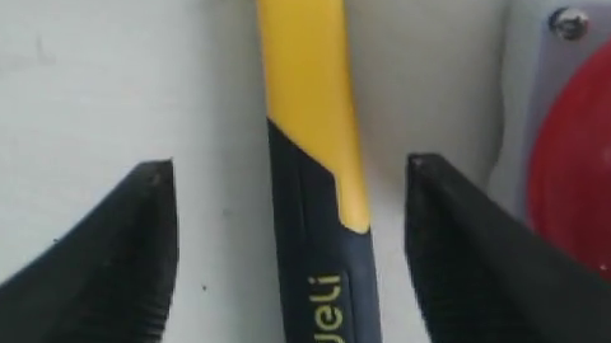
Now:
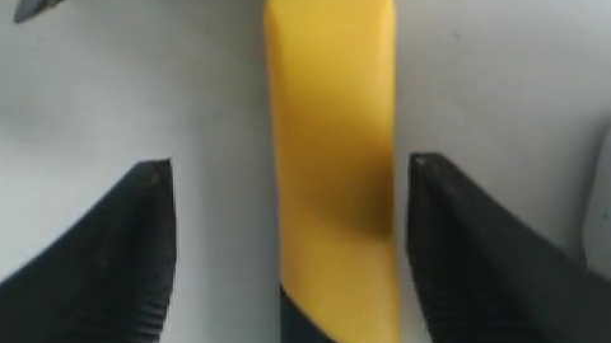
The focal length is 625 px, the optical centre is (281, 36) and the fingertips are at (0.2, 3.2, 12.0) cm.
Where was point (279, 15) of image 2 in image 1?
out of view
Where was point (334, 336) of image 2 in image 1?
[307, 151]
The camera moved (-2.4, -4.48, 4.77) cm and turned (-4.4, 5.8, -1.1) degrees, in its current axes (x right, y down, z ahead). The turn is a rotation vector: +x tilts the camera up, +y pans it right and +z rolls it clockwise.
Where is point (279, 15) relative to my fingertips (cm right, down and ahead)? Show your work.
In image 1: out of view, so can't triangulate
Depth by eye ≈ 10.9 cm
Right of the camera = (x − centre x) × depth ÷ focal length = (279 − 281) × 10.9 ÷ 625 = 0.0 cm
Down from the camera = (y − centre y) × depth ÷ focal length = (15 − 36) × 10.9 ÷ 625 = -0.4 cm
Offset = (right, down, depth) − fingertips = (0.0, -0.4, 10.9) − (0.2, 3.2, 12.0) = (-0.2, -3.6, -1.1) cm
Between the fingers? no
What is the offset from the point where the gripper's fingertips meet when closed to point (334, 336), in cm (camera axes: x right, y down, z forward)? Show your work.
In image 1: (307, 151)
Lens distortion: small
Corrected for the turn = (307, 151) rotated by (4.4, -5.8, 1.1) degrees = (242, 102)
Parallax in y = 102 − 336 = -234 px
Pixels from centre = 102 − 36 = 66 px
Depth = (focal length × move down − pixels from centre × move ahead) ÷ parallax = (625 × (-4.48) − 66 × 4.77) ÷ (-234) = (-2800 − 314.82) ÷ (-234) = -3114.82 ÷ (-234) = 13.3 cm
Right of the camera = (x − centre x) × depth ÷ focal length = (334 − 281) × 13.3 ÷ 625 = 1.1 cm
Down from the camera = (y − centre y) × depth ÷ focal length = (336 − 36) × 13.3 ÷ 625 = 6.4 cm
Offset = (right, down, depth) − fingertips = (1.1, 6.4, 13.3) − (0.2, 3.2, 12.0) = (0.9, 3.2, 1.3) cm
Between the fingers? no
